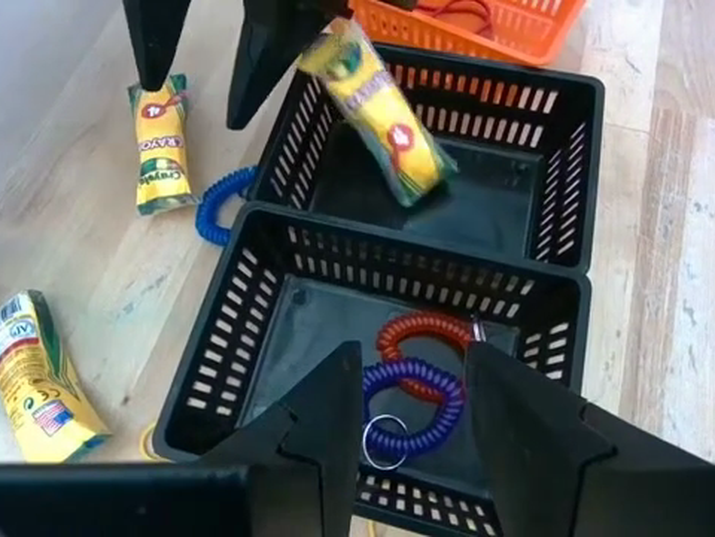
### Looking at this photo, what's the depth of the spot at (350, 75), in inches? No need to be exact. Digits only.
9

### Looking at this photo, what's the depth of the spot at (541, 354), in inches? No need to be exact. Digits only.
8

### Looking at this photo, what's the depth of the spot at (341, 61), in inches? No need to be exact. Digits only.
9

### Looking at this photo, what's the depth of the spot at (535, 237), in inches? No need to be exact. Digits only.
10

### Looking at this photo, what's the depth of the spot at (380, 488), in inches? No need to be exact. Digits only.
8

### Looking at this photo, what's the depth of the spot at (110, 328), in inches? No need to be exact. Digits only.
10

